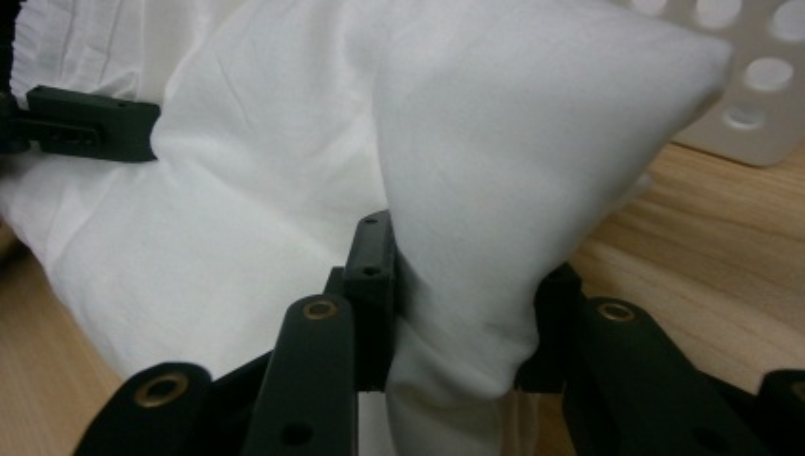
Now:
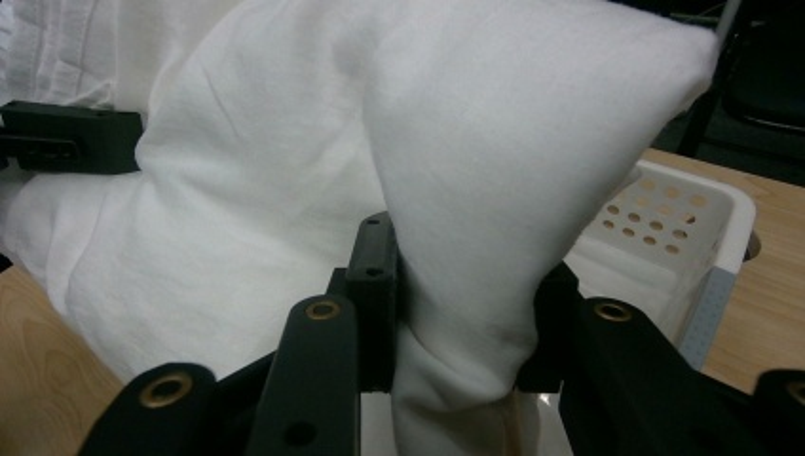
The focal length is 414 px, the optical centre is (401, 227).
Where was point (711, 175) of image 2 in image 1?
out of view
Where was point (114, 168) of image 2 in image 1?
moved
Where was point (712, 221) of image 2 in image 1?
out of view
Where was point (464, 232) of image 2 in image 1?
moved
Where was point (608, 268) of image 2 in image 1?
out of view
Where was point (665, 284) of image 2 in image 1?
out of view
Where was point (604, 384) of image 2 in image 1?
on the gripper
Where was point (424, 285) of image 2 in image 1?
moved
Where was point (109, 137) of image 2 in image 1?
moved
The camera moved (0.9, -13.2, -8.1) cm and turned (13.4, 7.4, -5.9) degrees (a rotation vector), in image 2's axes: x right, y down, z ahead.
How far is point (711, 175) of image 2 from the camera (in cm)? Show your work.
In image 1: out of view, so can't triangulate
Estimated depth ≈ 36.6 cm
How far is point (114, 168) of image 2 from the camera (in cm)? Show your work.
In image 1: it moved, so can't triangulate
Estimated depth ≈ 15.5 cm
